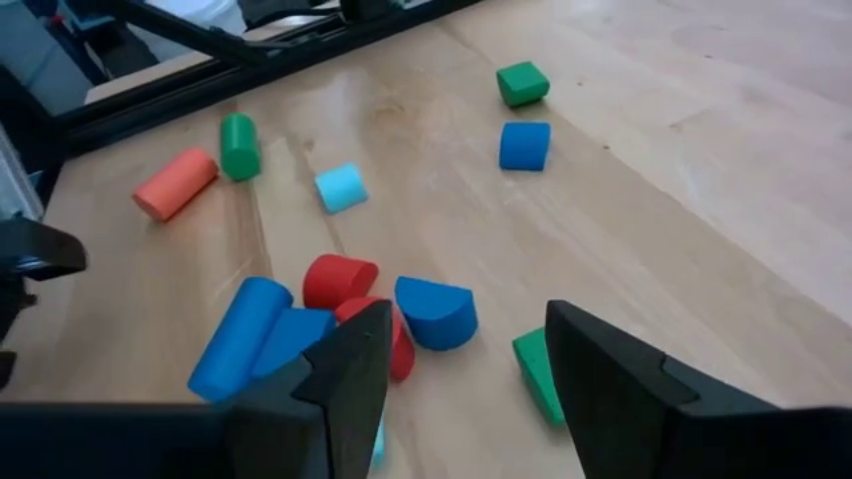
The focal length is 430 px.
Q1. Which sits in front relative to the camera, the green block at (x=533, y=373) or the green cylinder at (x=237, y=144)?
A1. green block

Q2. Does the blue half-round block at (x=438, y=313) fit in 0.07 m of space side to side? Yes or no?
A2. Yes.

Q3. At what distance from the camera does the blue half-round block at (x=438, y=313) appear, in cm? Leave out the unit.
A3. 19.7

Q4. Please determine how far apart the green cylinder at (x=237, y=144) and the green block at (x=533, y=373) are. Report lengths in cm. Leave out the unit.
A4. 28.3

